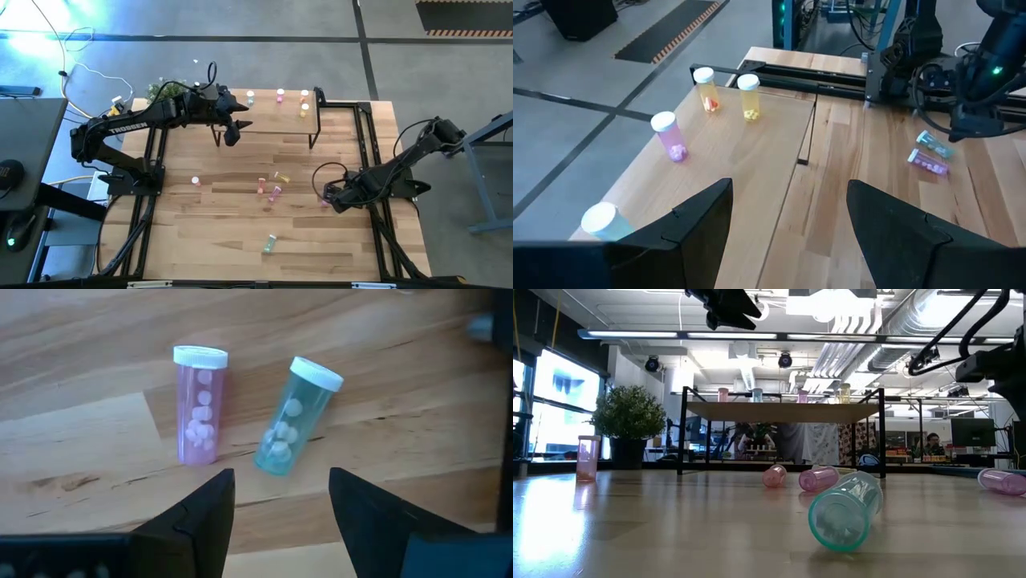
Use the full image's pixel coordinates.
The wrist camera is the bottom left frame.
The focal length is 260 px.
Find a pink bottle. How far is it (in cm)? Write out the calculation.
Pixel: (197, 403)
Edge pixels: (177, 405), (221, 405)
Size in pixels = 221 - 177 = 44 px
Physical size: about 2.4 cm
Distance from the camera = focal length * physical size / size in pixels = 260 * 2.4 / 44 = 14.2 cm
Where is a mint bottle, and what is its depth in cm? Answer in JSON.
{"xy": [296, 414], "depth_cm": 14.1}
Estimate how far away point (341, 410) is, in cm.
15.4
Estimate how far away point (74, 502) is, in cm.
18.8
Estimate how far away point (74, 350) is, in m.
0.149
